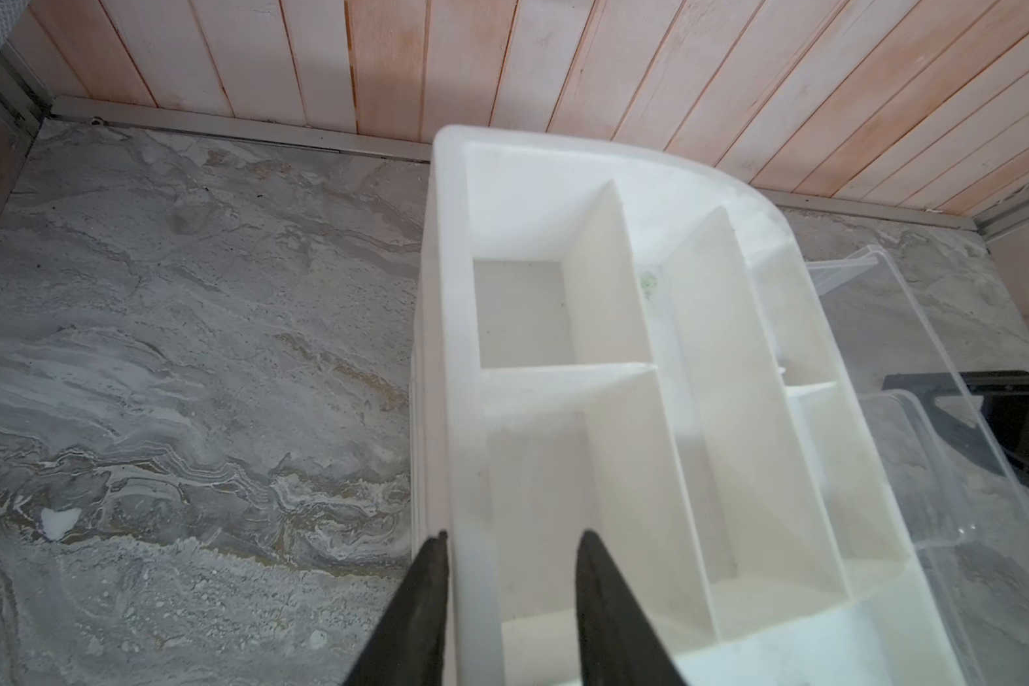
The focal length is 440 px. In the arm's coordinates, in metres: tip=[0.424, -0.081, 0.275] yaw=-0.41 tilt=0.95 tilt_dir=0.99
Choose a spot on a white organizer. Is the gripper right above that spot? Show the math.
White organizer: at (633, 393)
Where the gripper would land: (432, 541)
Offset right in the image ≈ 0.047 m
Offset up in the image ≈ 0.042 m
Image right, in the arm's axes = (cos(yaw), sin(yaw)) = (cos(-0.41), sin(-0.41)) = (0.917, -0.399)
Image up, in the arm's axes = (-sin(yaw), cos(yaw)) = (0.399, 0.917)
Move = offset right × image right + offset up × image up = 0.047 × (0.917, -0.399) + 0.042 × (0.399, 0.917) = (0.060, 0.020) m
Target = tip + move = (0.424, -0.081) + (0.060, 0.020) = (0.484, -0.061) m
Distance to move = √(0.060² + 0.020²) = 0.063 m
Lined up (within 0.02 m)? 0.063 ≥ 0.02, so no
